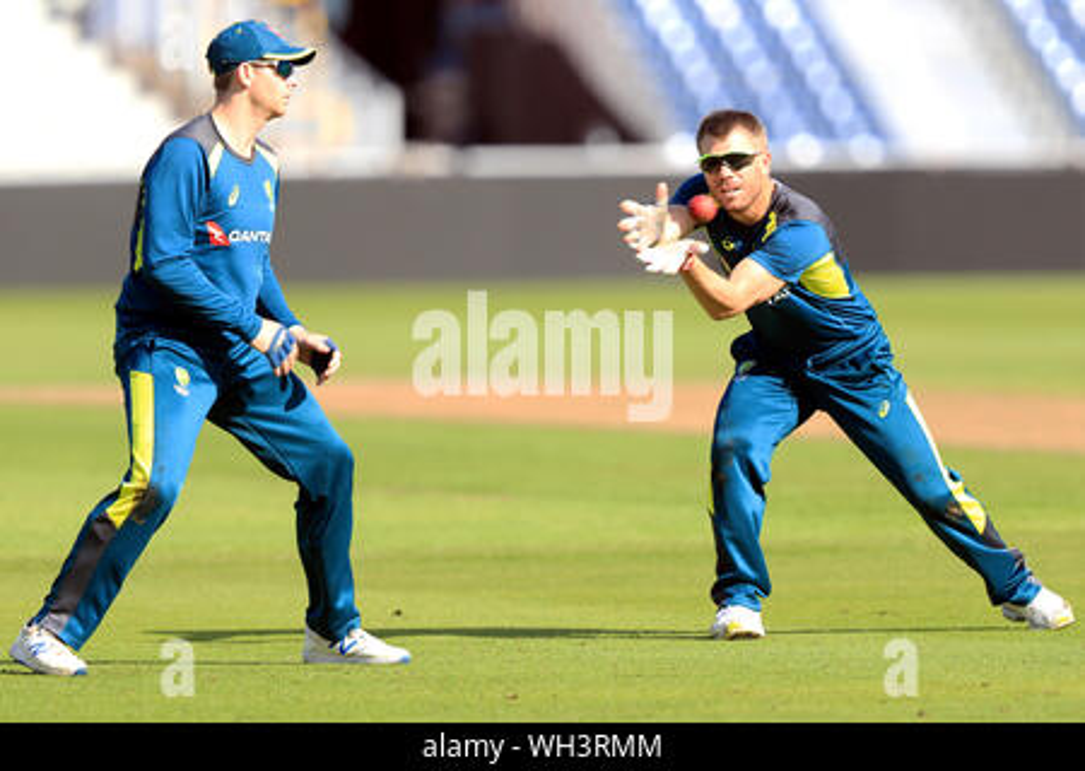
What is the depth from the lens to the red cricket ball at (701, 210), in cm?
1771.9
